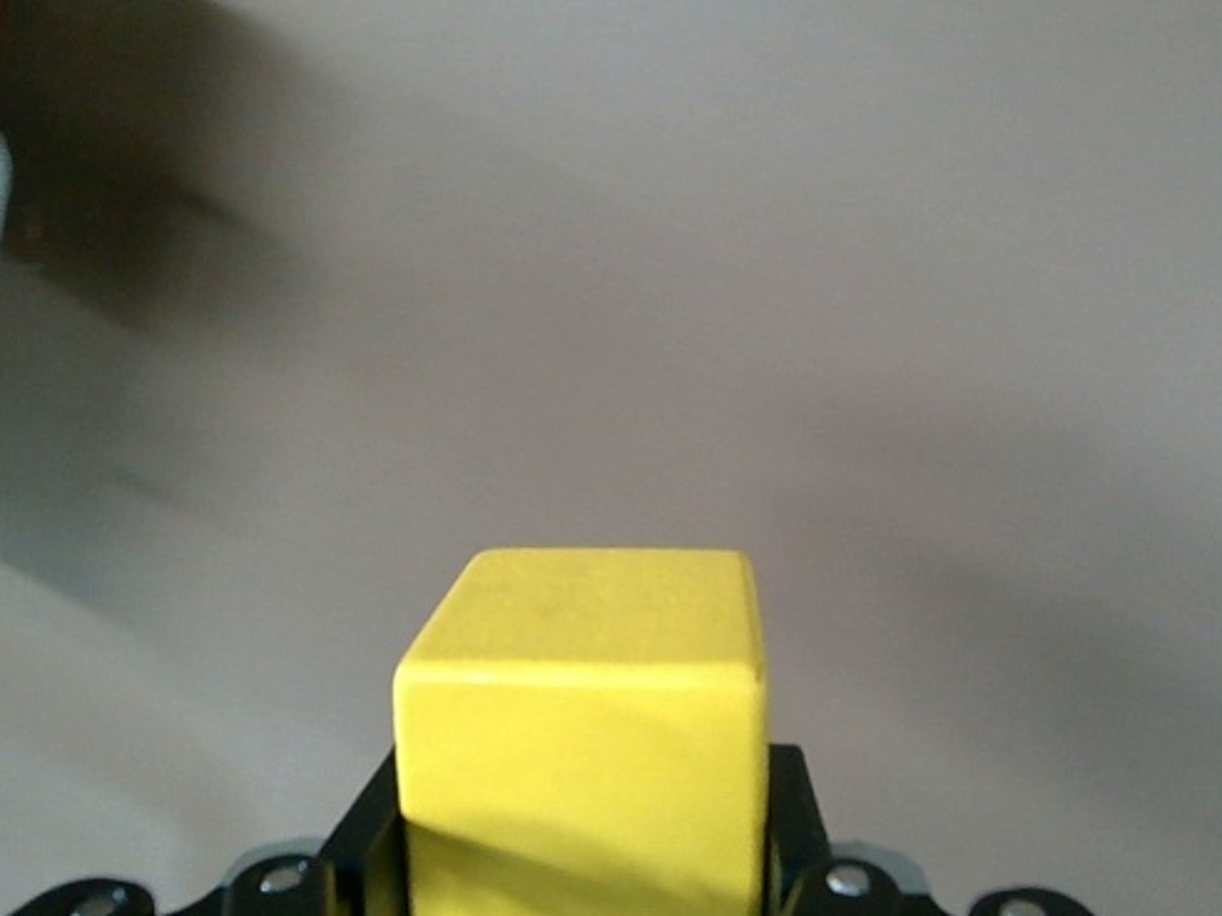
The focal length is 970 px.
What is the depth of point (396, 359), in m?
0.49
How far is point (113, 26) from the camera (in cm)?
47.1
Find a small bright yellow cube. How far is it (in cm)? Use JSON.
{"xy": [586, 755], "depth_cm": 12.2}
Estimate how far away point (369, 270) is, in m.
0.48
